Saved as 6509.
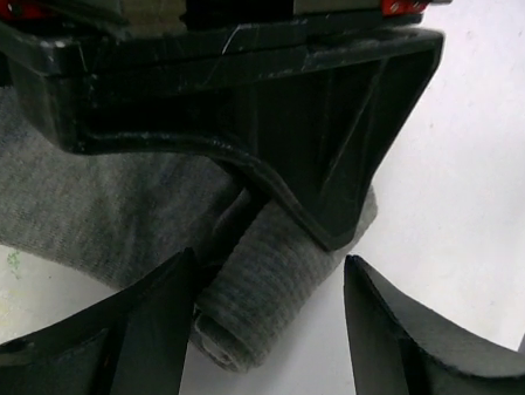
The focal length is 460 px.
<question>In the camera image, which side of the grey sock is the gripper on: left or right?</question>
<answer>right</answer>
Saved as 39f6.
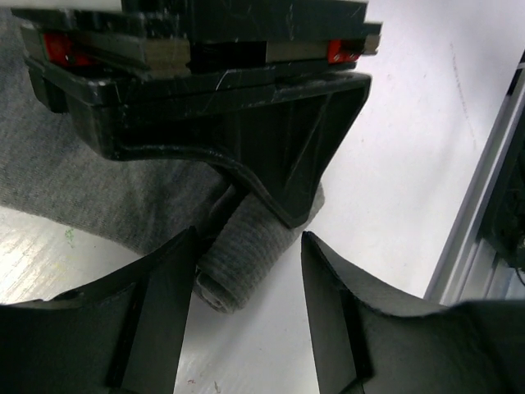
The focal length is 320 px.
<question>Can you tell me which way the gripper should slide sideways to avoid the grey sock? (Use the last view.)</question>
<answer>right</answer>
